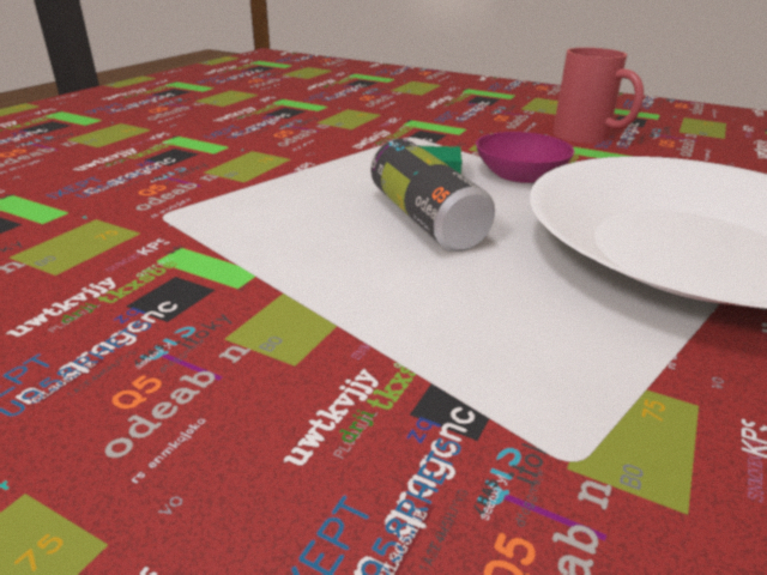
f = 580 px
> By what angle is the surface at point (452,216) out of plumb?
1 degree
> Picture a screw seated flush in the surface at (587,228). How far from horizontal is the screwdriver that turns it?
60 degrees
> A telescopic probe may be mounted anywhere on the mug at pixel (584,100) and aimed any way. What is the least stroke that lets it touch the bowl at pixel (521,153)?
94 mm
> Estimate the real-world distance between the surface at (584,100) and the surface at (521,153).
120 mm
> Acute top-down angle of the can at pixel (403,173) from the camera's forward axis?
24 degrees
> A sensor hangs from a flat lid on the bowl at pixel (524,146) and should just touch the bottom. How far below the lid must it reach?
24 mm
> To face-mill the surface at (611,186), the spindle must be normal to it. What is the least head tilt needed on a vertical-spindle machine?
30 degrees
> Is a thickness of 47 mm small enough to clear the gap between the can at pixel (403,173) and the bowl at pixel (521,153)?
yes
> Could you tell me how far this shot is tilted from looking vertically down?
58 degrees
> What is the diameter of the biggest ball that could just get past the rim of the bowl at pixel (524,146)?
94 mm
